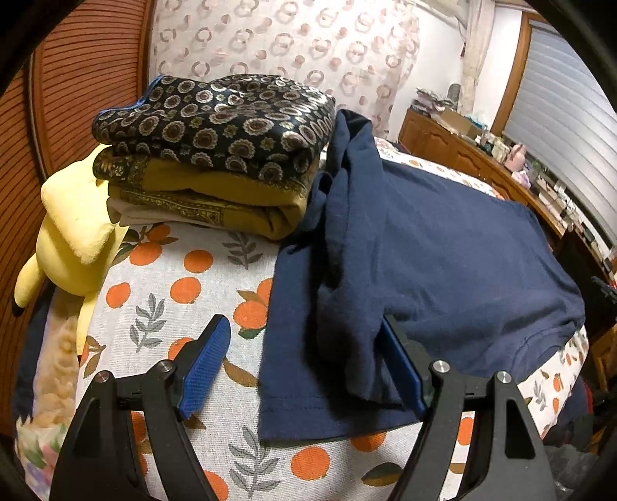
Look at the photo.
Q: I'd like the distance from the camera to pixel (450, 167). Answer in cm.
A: 142.8 cm, roughly.
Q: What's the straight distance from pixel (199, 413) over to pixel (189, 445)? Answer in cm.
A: Around 5.3 cm, point to point.
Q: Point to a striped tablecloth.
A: No striped tablecloth in view, so I can't say.
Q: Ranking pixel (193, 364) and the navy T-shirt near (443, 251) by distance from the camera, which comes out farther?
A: I think the navy T-shirt near (443, 251).
